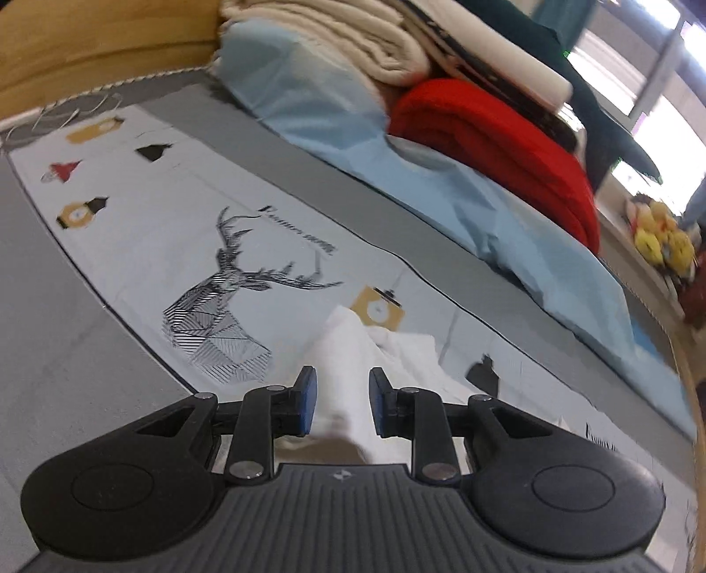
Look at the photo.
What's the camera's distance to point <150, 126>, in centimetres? 50.1
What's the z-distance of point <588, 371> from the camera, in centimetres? 49.5
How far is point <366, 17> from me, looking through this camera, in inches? 21.1
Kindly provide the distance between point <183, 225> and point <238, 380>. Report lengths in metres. 0.222
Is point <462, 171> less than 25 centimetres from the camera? nope
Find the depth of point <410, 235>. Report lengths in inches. 21.5
